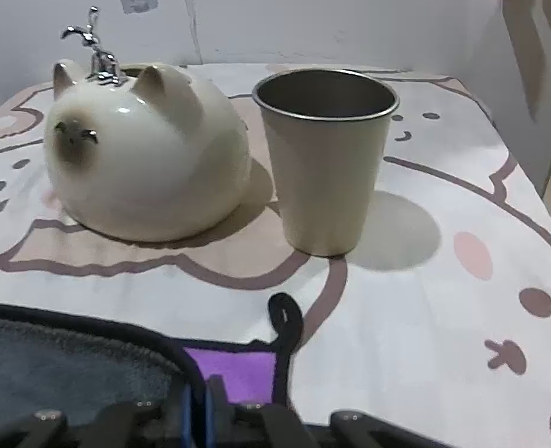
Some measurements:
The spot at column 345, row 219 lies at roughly 0.268 metres from the camera.
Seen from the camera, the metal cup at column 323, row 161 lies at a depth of 0.237 metres.
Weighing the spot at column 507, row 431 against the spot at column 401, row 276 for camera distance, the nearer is the spot at column 507, row 431.
